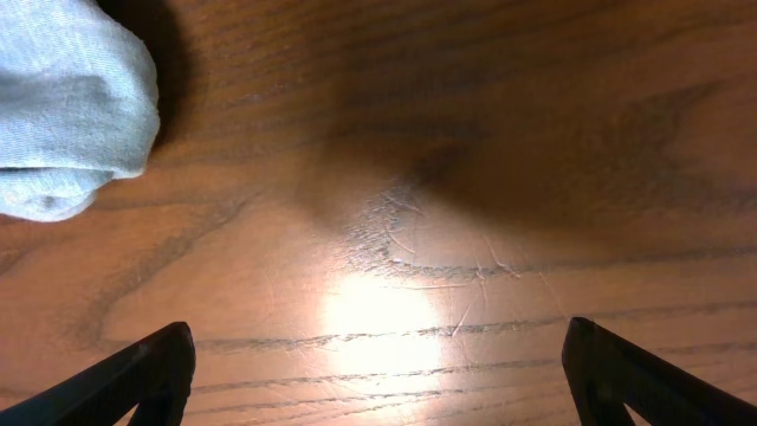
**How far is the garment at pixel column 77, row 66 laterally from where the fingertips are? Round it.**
Left by 0.10 meters.

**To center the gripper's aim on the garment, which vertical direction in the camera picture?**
Up.

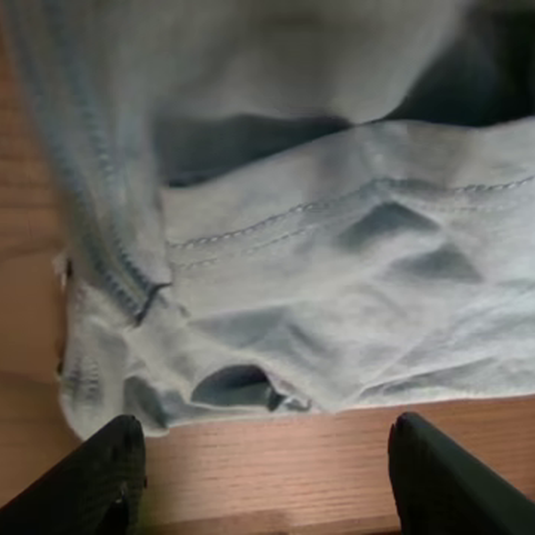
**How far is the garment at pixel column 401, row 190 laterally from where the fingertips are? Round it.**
Right by 0.04 meters.

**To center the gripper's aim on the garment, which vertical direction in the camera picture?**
Up.

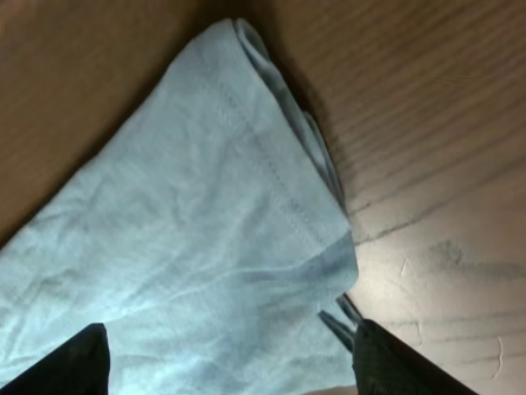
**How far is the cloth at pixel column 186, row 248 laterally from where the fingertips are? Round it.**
Left by 0.02 meters.

